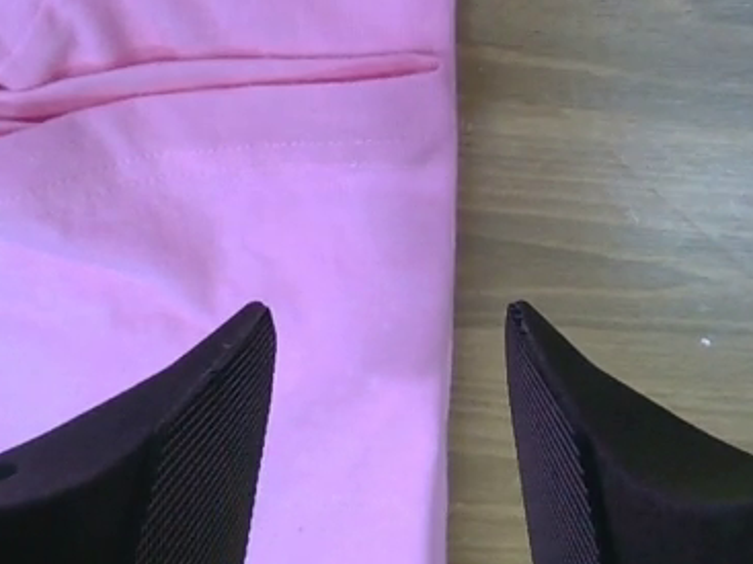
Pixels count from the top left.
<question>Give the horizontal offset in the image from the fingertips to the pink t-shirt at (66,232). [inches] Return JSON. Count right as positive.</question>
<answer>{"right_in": -3.3}</answer>
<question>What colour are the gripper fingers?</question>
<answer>Black or dark grey</answer>
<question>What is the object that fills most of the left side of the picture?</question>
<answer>It is a piece of pink fabric with a stitched seam, probably a garment such as a t-shirt.</answer>
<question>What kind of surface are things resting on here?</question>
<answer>They are resting on a wooden surface with visible grain.</answer>
